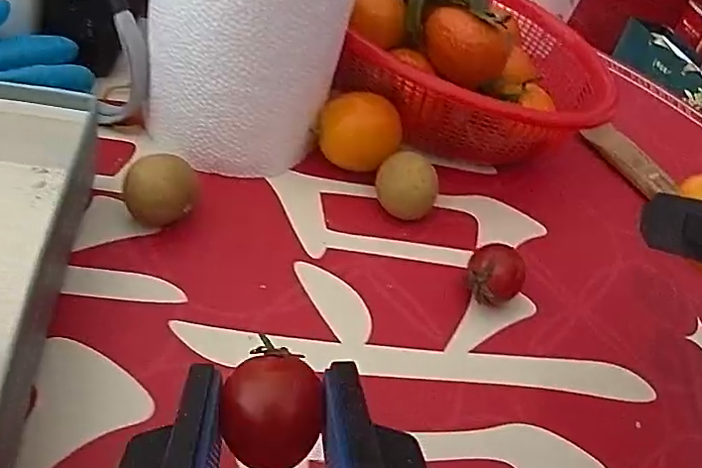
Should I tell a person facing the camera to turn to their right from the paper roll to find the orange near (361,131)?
no
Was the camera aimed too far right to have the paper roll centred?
yes
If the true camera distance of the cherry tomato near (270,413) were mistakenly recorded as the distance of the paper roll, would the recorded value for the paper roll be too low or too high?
too low
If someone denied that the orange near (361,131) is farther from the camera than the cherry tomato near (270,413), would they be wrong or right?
wrong
